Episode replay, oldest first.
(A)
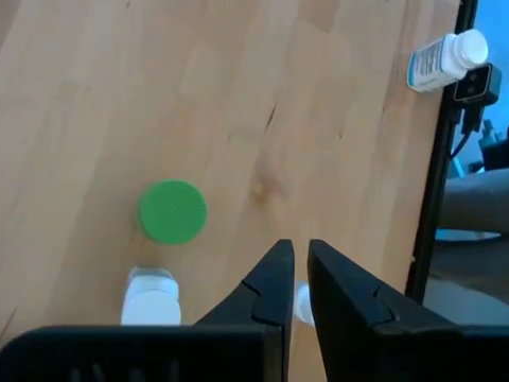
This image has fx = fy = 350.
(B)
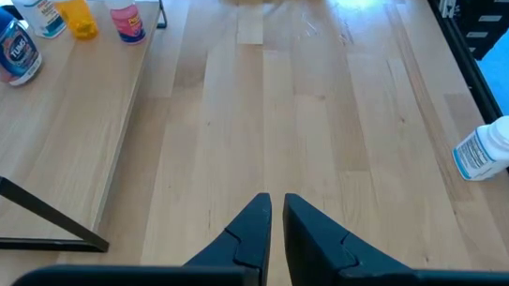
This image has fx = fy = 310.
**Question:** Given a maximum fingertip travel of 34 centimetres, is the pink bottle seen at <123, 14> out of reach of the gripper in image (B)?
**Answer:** yes

